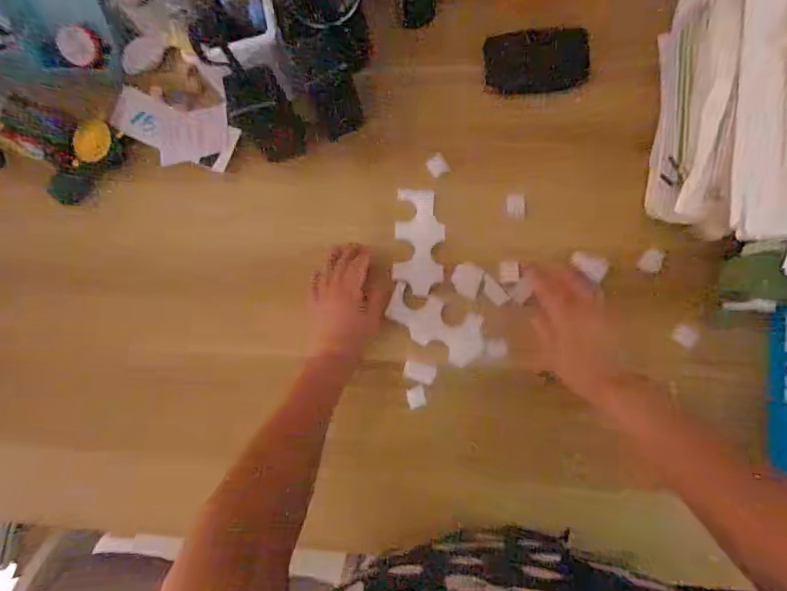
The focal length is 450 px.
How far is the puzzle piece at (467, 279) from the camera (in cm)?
55.2
